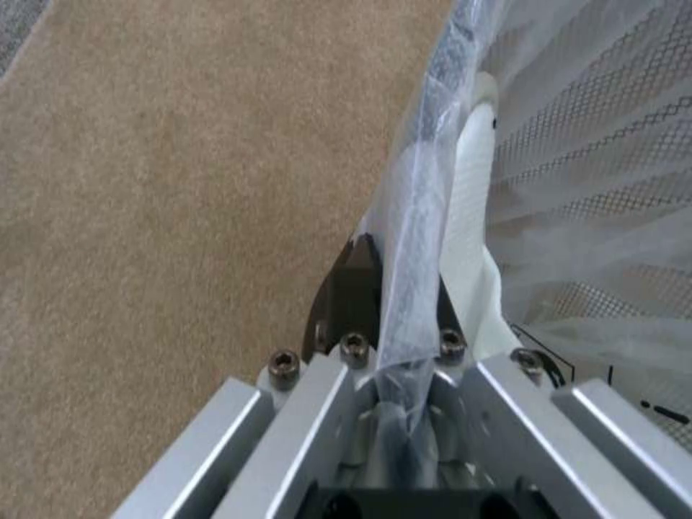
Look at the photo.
* **camera-to-spot at (122, 57) distance:** 43.8 cm.
* **depth to the spot at (310, 416):** 7.5 cm.
* **the spot at (177, 293) camera range:** 36.7 cm.
